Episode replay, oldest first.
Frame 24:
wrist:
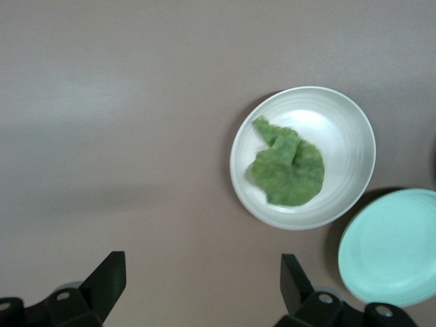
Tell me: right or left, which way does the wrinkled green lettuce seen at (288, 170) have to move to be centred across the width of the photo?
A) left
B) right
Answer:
A) left
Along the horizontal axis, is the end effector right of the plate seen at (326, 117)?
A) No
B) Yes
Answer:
A) No
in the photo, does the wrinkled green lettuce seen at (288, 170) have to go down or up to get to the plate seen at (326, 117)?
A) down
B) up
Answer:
B) up
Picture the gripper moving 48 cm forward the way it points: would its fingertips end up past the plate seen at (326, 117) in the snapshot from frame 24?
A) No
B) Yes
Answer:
B) Yes
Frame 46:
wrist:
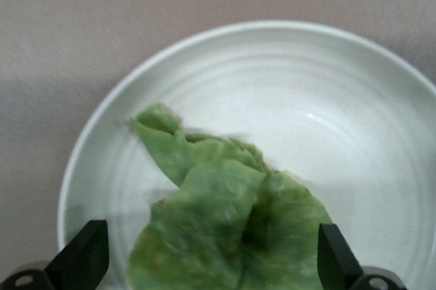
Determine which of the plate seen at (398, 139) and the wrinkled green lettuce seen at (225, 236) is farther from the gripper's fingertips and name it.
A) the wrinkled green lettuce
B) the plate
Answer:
B) the plate
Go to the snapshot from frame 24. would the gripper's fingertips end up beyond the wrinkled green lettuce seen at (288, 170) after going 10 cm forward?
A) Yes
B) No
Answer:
B) No
